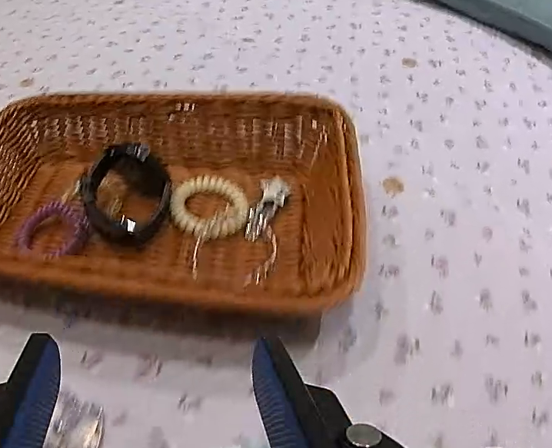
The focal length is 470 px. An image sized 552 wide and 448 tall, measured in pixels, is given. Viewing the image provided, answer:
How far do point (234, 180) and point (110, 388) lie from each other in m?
0.184

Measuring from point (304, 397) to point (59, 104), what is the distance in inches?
13.99

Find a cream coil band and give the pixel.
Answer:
(208, 208)

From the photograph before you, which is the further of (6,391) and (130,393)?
(130,393)

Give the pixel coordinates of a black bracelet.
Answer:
(127, 193)

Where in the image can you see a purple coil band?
(48, 227)

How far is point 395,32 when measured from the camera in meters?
0.613

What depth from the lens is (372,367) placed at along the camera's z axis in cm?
26.6

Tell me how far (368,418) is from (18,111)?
0.359 m

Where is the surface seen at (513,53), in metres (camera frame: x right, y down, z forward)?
(0.351, -0.232, 0.580)

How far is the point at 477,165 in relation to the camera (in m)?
0.442

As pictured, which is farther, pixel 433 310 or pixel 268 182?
pixel 268 182

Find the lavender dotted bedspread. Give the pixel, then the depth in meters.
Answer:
(506, 253), 0.339 meters

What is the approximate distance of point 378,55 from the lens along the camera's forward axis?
0.571m

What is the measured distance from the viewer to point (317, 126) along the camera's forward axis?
35.8 cm

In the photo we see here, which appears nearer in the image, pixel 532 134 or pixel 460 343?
pixel 460 343

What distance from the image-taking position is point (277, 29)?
0.628 metres

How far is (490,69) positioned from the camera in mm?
545

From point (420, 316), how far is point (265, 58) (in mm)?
381

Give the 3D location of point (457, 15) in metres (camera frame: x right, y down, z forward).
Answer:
(0.303, -0.317, 0.657)

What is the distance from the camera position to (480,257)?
13.08 inches
